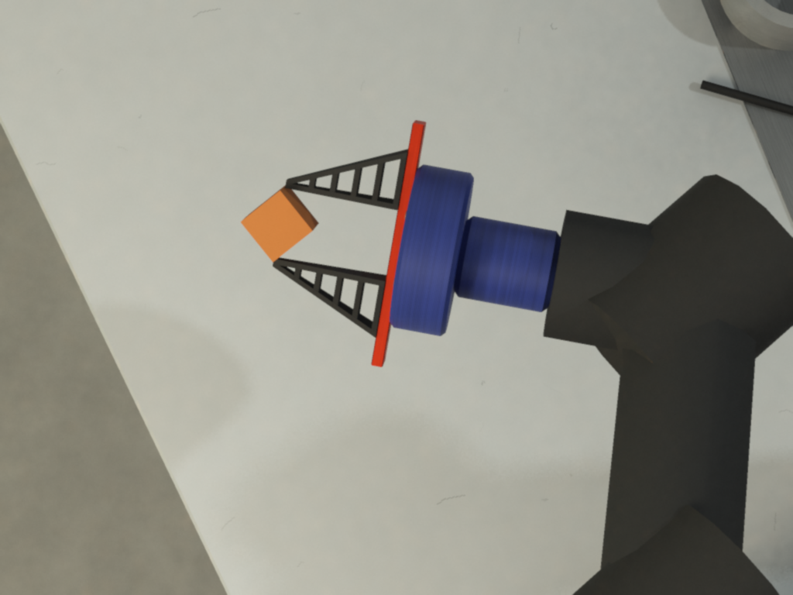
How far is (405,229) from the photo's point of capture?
977 millimetres

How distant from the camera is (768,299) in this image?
38.40 inches

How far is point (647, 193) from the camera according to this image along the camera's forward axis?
52.97 inches

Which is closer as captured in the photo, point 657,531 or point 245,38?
point 657,531

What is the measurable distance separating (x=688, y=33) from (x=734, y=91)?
52 mm

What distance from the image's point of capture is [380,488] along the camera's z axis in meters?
1.31

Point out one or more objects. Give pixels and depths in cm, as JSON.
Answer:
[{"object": "block", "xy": [279, 223], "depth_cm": 100.7}]

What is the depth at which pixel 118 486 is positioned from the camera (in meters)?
1.99

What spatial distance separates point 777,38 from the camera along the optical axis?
1.34 meters

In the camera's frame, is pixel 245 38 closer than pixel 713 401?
No

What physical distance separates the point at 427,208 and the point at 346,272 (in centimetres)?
6.3

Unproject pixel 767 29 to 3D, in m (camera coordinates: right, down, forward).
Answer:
(0.243, -0.176, 1.333)

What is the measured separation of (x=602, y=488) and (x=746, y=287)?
0.37m

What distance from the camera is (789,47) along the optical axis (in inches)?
53.36

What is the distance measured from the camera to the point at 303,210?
1021 millimetres

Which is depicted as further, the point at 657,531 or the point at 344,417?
the point at 344,417

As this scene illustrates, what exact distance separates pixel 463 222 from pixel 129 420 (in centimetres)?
107.9

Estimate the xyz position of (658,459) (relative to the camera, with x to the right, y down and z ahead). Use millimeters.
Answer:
(121, 75, 936)
